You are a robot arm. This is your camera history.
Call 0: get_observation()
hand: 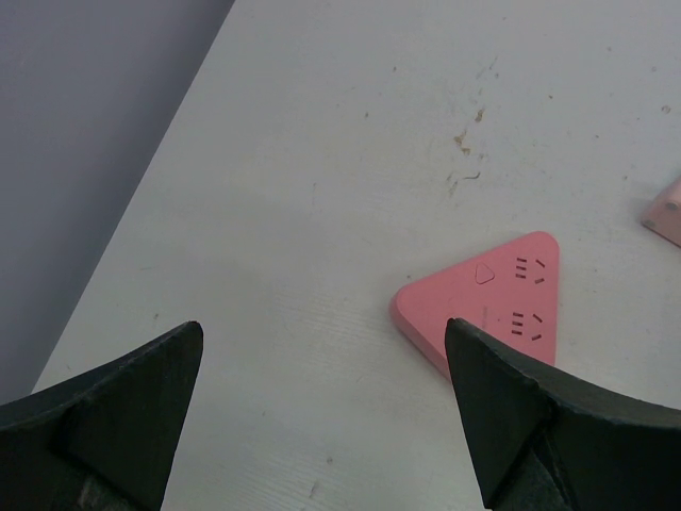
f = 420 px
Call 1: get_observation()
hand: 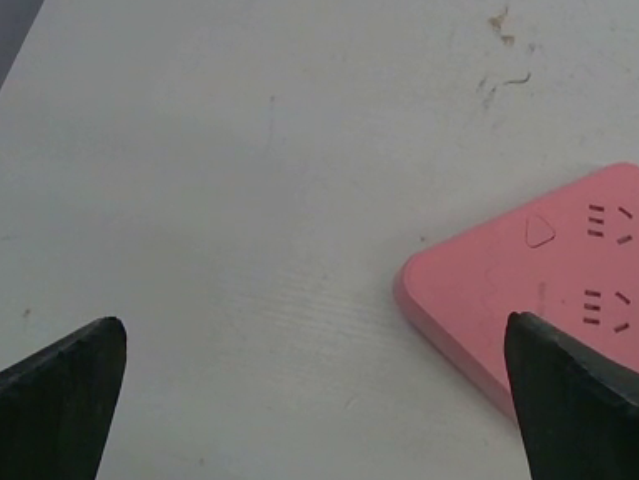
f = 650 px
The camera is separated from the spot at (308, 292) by 13.6 inches.
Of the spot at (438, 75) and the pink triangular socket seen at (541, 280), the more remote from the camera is the spot at (438, 75).
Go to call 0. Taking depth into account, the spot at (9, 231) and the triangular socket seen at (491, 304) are 15.7 inches apart.
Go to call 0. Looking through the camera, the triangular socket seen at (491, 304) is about 11.5 inches away.
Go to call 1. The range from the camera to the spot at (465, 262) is 11.4 inches.
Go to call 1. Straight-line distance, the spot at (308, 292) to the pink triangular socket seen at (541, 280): 4.7 inches.
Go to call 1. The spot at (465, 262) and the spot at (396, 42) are 6.3 inches apart.
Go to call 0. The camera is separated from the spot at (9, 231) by 13.8 inches.
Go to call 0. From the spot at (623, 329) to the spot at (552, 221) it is 3.9 inches.
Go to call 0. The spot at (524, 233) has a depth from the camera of 13.6 inches.
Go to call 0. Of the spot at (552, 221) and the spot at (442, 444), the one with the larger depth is the spot at (552, 221).
